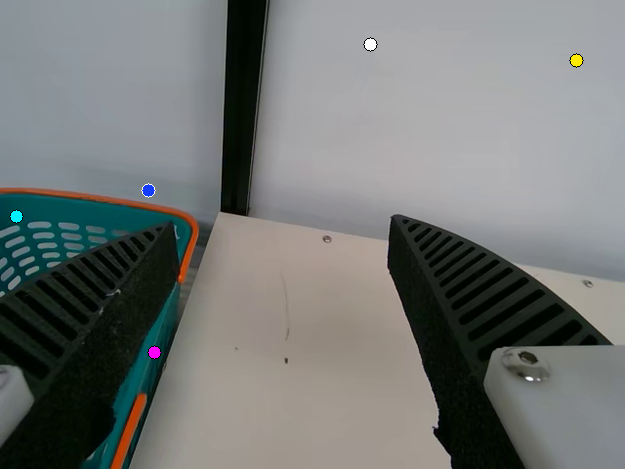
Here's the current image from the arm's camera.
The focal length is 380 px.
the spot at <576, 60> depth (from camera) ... 18.4 inches
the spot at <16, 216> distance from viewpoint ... 19.1 inches
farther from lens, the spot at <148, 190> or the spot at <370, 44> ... the spot at <148, 190>
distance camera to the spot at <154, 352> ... 13.9 inches
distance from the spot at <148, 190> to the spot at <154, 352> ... 13.9 inches
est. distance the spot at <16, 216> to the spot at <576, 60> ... 28.9 inches
